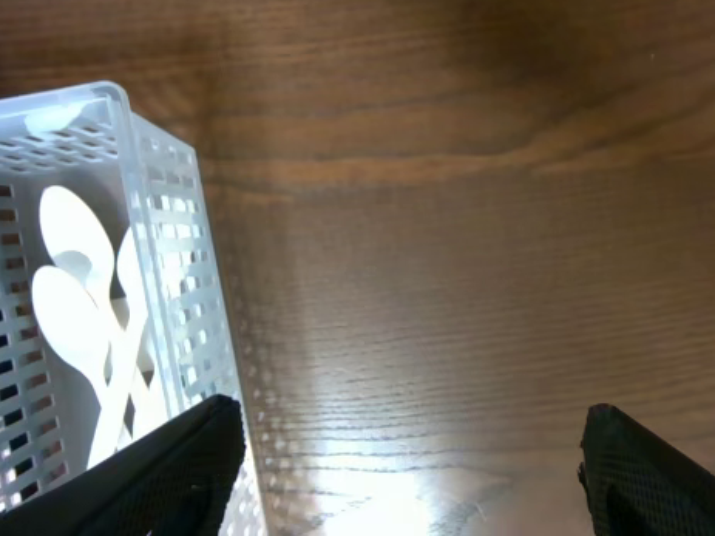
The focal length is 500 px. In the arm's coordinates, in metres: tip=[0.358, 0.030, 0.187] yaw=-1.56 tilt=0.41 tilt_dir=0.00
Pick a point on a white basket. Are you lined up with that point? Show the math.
White basket: pixel (65, 136)
Spot straight below the gripper: (409, 310)
Error right in the picture ≈ -0.163 m
Error up in the picture ≈ 0.088 m
Picture right, in the arm's axes = (cos(yaw), sin(yaw)) = (cos(-1.56), sin(-1.56)) = (0.011, -1.000)
Picture up, in the arm's axes = (-sin(yaw), cos(yaw)) = (1.000, 0.011)
Move = error right * picture right + error up * picture up = -0.163 * (0.011, -1.000) + 0.088 * (1.000, 0.011) = (0.086, 0.164) m
Target = tip + move = (0.358, 0.030) + (0.086, 0.164) = (0.444, 0.194) m
Distance to move = sqrt(0.086^2 + 0.164^2) = 0.185 m
Lined up (within 0.02 m)? 0.185 >= 0.02, so no
